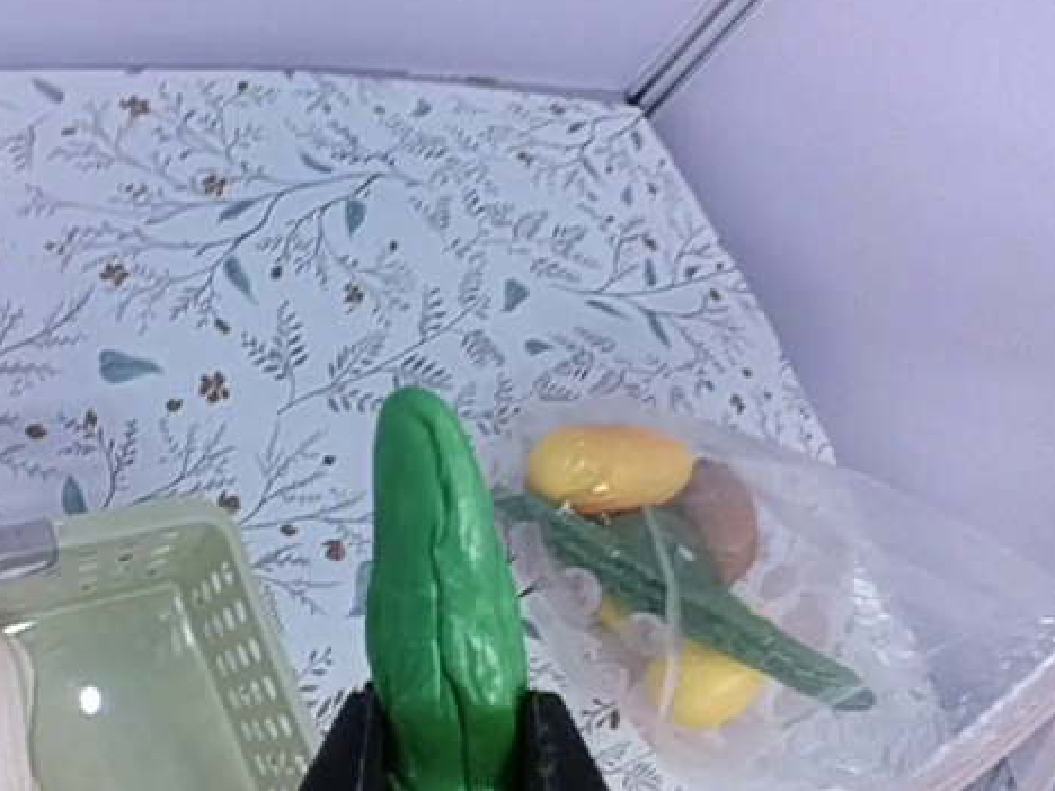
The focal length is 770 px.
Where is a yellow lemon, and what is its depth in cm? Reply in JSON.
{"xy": [605, 465], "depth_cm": 39.9}
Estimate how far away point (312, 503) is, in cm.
36.6
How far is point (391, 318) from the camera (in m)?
0.448
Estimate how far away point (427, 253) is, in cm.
48.8
